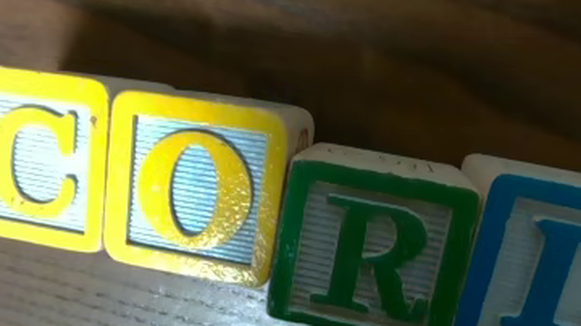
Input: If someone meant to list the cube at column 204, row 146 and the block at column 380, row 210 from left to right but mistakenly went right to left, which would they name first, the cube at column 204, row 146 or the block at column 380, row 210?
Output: the block
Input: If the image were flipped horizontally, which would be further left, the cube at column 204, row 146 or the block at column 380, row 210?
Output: the block
